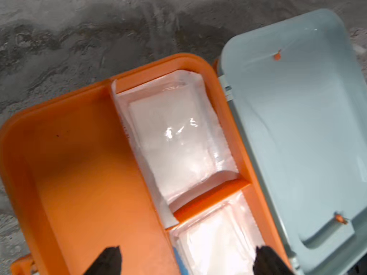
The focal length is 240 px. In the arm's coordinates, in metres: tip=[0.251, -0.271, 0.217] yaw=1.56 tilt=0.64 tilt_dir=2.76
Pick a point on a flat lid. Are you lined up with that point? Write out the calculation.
Flat lid: at (309, 146)
Going straight down, the gripper lands at: (160, 216)
Offset right in the picture: about 0.155 m
Offset up in the picture: about 0.049 m
Picture right, in the arm's axes = (cos(yaw), sin(yaw)) = (cos(1.56), sin(1.56)) = (0.011, 1.000)
Picture up, in the arm's axes = (-sin(yaw), cos(yaw)) = (-1.000, 0.011)
Move = offset right * picture right + offset up * picture up = 0.155 * (0.011, 1.000) + 0.049 * (-1.000, 0.011) = (-0.047, 0.156) m
New position = tip + move = (0.251, -0.271) + (-0.047, 0.156) = (0.204, -0.115) m
Length of the move = sqrt((-0.047)^2 + 0.156^2) = 0.163 m
Lined up (within 0.02 m)? 0.163 >= 0.02, so no
